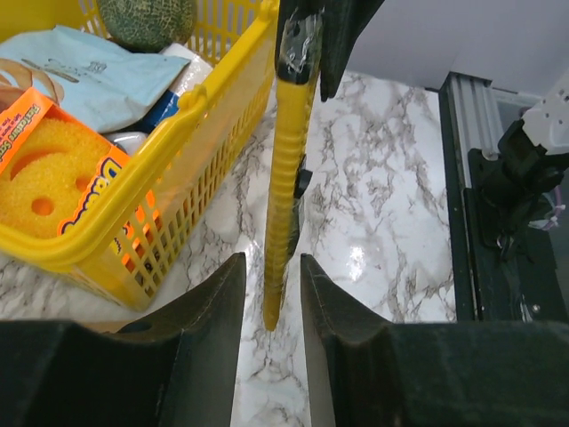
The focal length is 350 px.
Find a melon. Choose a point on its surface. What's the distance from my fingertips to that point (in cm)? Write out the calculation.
Where the fingertips would meet: at (271, 261), depth ≈ 14.9 cm
Melon: at (143, 26), depth ≈ 41.9 cm
Forward = object depth − fingertip depth = 41.9 − 14.9 = 27.0 cm
Right of the fingertips ≈ -16.8 cm
Down from the fingertips ≈ -25.1 cm
Straight-line distance = √(forward² + right² + down²) = √(27.0² + (-16.8)² + (-25.1)²) = 40.5 cm
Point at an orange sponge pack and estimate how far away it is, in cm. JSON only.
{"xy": [58, 164], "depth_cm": 27.0}
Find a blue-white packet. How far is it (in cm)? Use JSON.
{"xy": [108, 86], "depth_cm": 37.3}
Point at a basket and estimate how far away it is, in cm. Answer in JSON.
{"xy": [161, 195], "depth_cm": 29.6}
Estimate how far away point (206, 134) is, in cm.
33.6
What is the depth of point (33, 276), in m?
0.409
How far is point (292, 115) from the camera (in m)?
0.104
